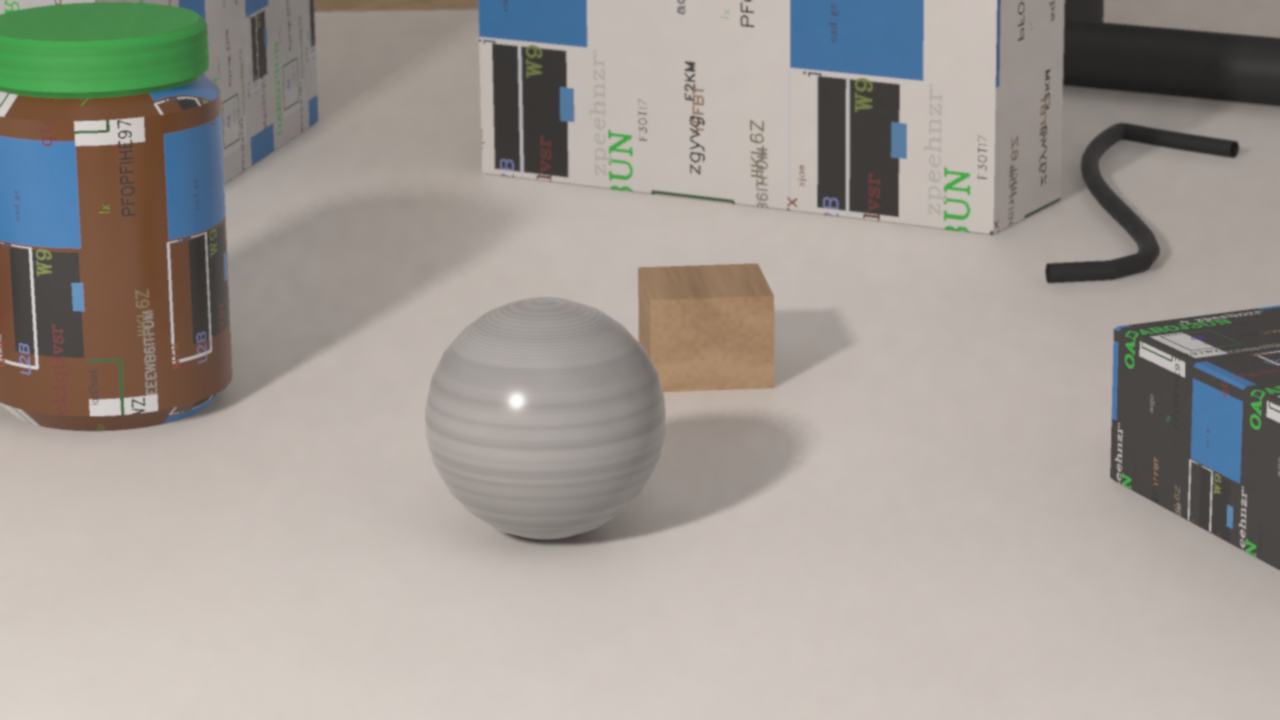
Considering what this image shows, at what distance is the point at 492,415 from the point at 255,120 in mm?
447

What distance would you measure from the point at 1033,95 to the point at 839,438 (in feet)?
0.844

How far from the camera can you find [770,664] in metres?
0.798

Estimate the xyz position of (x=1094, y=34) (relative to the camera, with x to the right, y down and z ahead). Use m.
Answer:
(0.170, -0.122, 1.374)

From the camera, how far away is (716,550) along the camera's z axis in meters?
0.872

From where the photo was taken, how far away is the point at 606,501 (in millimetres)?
863

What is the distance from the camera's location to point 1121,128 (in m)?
1.297

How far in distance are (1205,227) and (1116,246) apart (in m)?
0.039

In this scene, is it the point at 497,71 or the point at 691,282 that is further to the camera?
the point at 497,71

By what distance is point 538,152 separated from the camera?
124.7 centimetres

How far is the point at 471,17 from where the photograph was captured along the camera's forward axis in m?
1.548

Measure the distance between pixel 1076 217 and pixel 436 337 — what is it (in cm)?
24.3

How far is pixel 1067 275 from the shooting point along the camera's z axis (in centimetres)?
110.7

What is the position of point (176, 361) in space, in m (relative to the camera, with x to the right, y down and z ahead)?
(-0.122, 0.000, 0.969)

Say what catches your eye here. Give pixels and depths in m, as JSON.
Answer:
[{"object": "ball", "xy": [545, 418], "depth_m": 0.849}, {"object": "block", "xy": [707, 326], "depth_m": 0.998}]

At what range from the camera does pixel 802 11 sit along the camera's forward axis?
1.183 meters

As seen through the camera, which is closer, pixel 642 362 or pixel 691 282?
pixel 642 362

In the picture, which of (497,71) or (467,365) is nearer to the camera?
(467,365)
